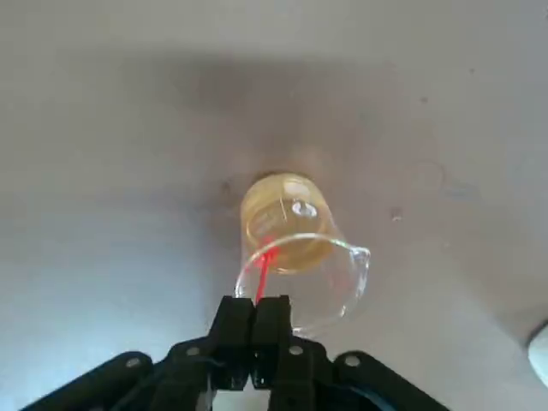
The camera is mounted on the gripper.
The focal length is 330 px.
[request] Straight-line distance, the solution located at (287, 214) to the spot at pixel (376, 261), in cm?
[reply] About 14.8 cm
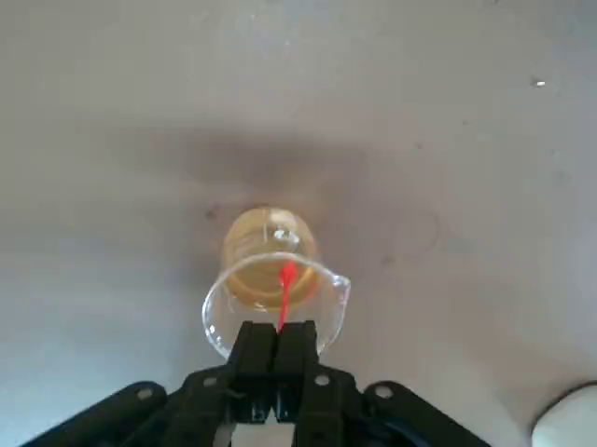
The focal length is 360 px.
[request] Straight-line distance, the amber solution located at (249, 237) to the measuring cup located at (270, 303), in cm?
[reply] About 5.7 cm
